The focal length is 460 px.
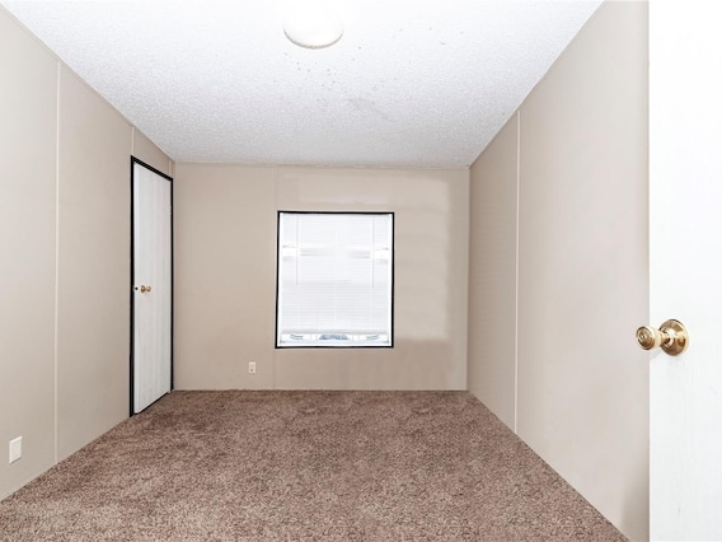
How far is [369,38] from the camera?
8.24 ft

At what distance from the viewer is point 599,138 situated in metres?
2.23

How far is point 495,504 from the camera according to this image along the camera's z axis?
7.61 ft

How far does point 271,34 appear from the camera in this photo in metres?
2.48

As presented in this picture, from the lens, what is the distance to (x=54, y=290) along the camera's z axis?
276 cm

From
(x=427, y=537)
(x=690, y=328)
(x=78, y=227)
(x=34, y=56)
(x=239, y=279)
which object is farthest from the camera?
(x=239, y=279)

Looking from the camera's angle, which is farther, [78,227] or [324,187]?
[324,187]

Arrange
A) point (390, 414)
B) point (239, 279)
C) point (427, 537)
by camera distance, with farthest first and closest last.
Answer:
point (239, 279) → point (390, 414) → point (427, 537)

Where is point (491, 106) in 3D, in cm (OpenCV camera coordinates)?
(96, -121, 338)

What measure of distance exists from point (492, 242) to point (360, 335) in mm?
1860

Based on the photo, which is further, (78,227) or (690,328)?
(78,227)

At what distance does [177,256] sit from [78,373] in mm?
2163

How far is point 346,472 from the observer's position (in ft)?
8.93

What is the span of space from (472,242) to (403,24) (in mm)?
2915

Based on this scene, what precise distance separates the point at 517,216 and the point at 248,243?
2910 millimetres

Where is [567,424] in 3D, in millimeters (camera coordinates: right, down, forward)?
(1147, 851, 2549)

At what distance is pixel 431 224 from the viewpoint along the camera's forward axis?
201 inches

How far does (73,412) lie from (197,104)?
228 centimetres

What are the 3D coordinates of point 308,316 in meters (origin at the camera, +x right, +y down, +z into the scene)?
(-0.59, 0.50, 5.13)

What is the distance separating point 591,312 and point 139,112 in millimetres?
3461

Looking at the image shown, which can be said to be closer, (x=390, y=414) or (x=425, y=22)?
(x=425, y=22)

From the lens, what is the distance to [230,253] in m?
5.06

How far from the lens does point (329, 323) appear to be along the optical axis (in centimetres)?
514
